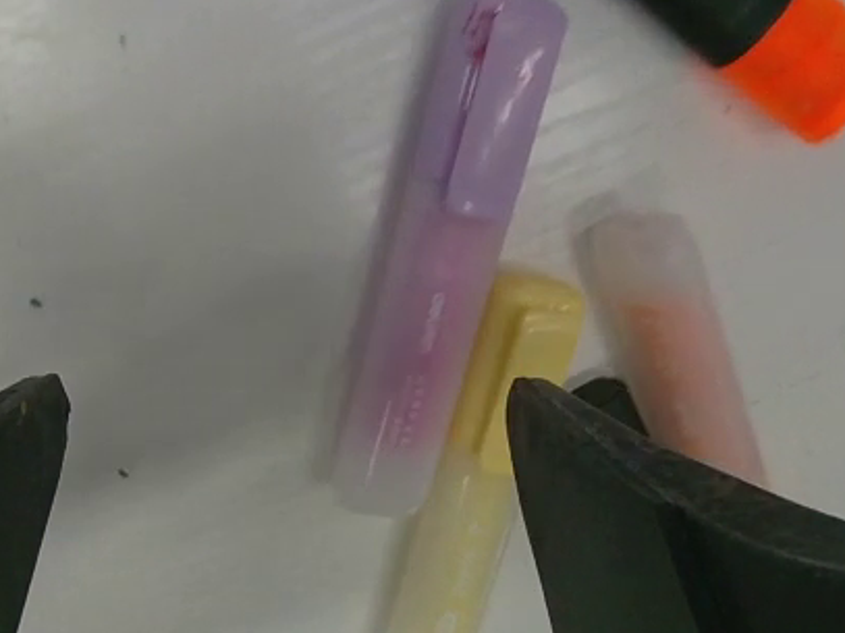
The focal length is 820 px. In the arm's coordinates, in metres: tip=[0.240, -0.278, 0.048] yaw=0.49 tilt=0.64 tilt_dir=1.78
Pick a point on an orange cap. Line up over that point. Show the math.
Orange cap: pixel (816, 69)
Where the gripper would land: (261, 337)
Gap right in the image ~ 0.118 m
Gap up in the image ~ 0.057 m
Image right, in the arm's axes = (cos(yaw), sin(yaw)) = (cos(0.49), sin(0.49)) = (0.882, 0.471)
Image up, in the arm's axes = (-sin(yaw), cos(yaw)) = (-0.471, 0.882)
Move = gap right * image right + gap up * image up = 0.118 * (0.882, 0.471) + 0.057 * (-0.471, 0.882) = (0.077, 0.106) m
Target = tip + move = (0.240, -0.278) + (0.077, 0.106) = (0.317, -0.172) m
Distance to move = sqrt(0.077**2 + 0.106**2) = 0.131 m
Lined up before moving (within 0.02 m)? 0.131 >= 0.02, so no
